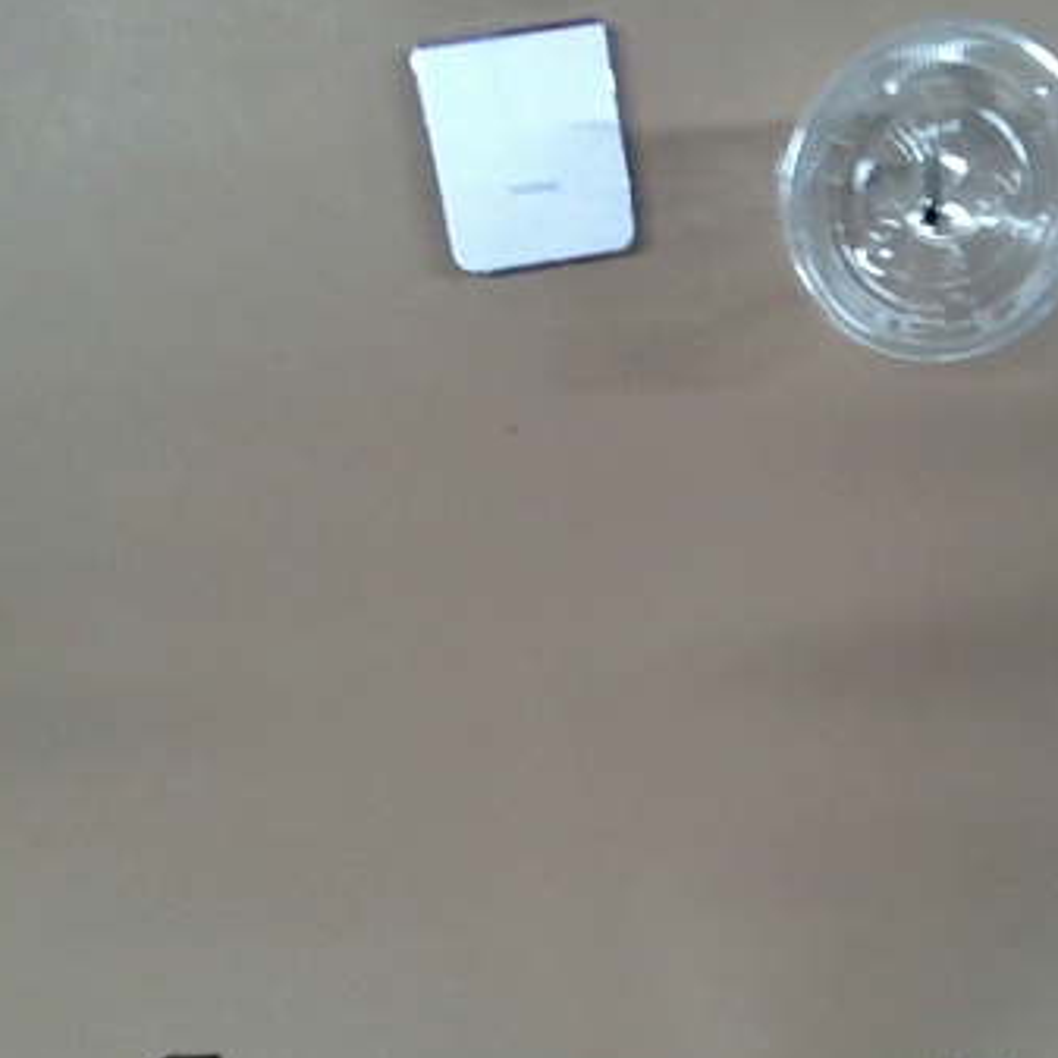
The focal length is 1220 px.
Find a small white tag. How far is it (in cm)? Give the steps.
Pixel: (519, 105)
Opposite edges: (433, 162), (619, 134)
Size in the image = √((619 − 433)² + (162 − 134)²) = 188 px
Actual size ≈ 7.5 cm
Depth = focal length × actual size ÷ size in the image = 1220 × 7.5 ÷ 188 = 48.7 cm
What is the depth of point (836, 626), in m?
0.57
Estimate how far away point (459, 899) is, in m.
0.62
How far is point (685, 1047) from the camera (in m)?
0.67
